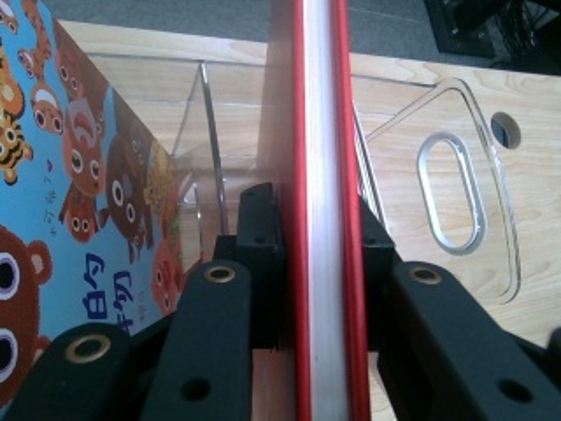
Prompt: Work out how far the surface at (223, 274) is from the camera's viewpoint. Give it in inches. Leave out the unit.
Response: 3.0

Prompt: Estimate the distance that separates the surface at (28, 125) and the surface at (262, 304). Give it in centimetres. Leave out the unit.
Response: 8.6

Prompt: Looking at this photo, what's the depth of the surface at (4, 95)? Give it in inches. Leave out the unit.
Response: 3.9

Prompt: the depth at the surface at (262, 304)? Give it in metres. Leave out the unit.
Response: 0.083

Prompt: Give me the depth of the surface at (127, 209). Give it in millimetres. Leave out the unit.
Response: 178

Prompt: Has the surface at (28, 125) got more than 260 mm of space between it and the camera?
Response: No

